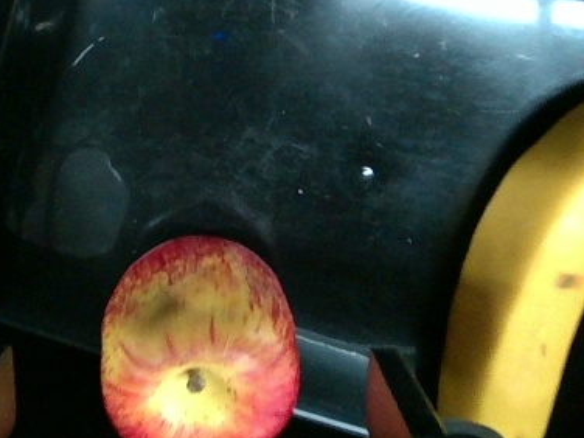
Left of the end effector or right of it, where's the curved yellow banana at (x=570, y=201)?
right
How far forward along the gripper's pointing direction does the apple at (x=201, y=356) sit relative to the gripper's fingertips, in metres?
0.020 m
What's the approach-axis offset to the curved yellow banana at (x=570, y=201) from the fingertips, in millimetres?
40 mm
